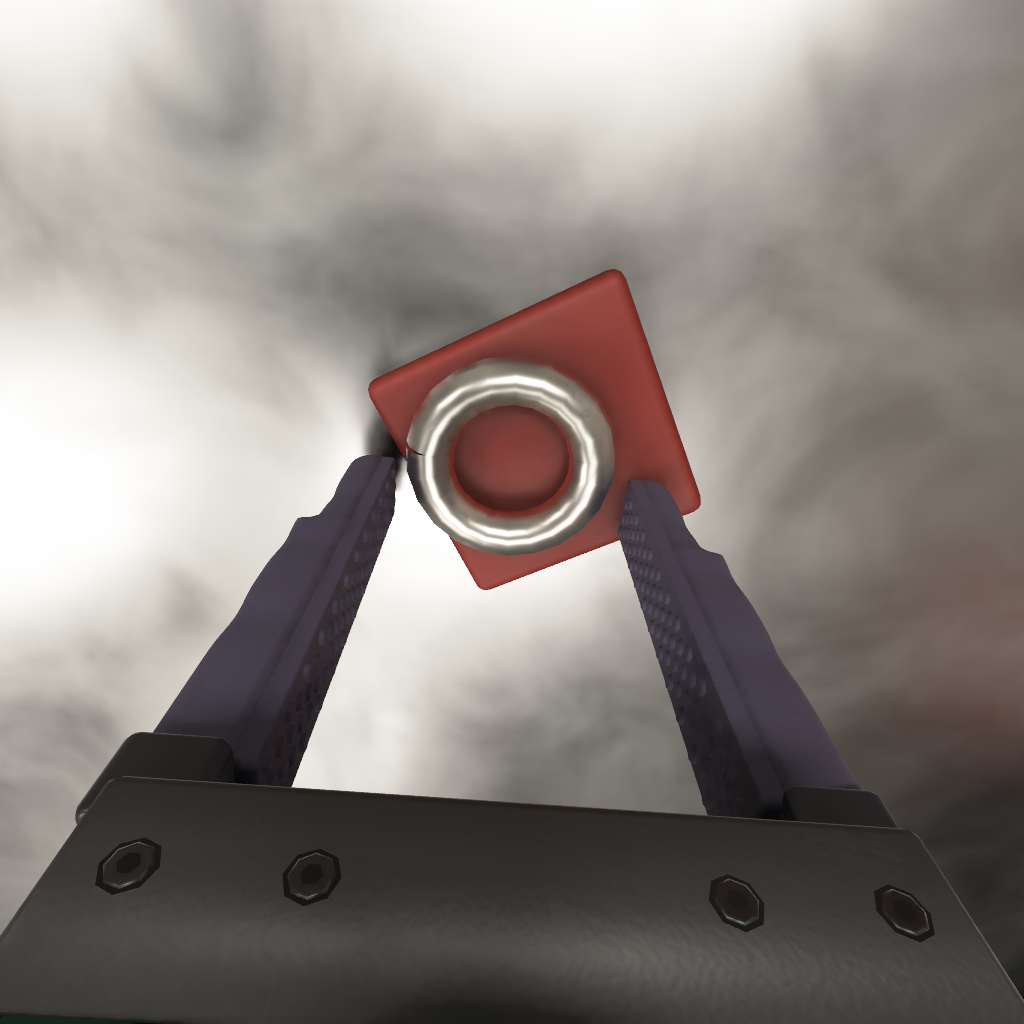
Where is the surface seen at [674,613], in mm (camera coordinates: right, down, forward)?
(31, 19, 117)

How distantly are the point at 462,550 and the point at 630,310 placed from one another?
79 mm

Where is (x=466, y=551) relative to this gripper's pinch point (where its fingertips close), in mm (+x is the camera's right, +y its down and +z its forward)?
(-12, 16, 8)

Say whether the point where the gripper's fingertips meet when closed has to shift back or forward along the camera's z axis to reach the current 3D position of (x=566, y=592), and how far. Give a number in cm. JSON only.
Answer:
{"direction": "forward", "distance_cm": 2.3}

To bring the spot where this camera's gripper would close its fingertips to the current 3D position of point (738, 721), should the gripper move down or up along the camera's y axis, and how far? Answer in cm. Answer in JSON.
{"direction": "down", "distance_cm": 3.5}

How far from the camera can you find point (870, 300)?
0.499 ft

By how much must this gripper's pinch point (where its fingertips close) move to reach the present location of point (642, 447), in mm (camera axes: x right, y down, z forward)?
(35, -13, -6)

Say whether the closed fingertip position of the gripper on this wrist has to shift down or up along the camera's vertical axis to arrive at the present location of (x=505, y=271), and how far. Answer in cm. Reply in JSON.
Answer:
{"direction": "up", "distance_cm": 5.4}

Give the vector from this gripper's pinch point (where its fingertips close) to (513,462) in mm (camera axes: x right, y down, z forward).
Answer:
(1, -9, -5)

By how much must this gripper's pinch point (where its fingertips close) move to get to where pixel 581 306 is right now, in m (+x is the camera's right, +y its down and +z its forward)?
(0.017, -0.044, -0.023)

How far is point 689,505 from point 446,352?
0.08m

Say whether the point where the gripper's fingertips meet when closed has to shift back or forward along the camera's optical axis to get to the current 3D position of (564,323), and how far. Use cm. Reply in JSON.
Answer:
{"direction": "back", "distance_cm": 2.1}

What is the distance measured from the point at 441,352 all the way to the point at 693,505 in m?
0.08

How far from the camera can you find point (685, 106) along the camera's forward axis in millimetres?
133

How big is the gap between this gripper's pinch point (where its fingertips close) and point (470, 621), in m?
0.05

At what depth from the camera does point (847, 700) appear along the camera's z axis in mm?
212

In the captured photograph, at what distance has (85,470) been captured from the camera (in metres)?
0.17

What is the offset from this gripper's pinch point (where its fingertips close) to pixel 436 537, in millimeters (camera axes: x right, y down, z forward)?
(-22, 12, 13)

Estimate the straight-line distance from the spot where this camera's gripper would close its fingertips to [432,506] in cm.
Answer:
2.3

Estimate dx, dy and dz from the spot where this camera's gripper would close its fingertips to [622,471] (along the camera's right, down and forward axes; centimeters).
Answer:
(3.0, -0.6, -0.3)
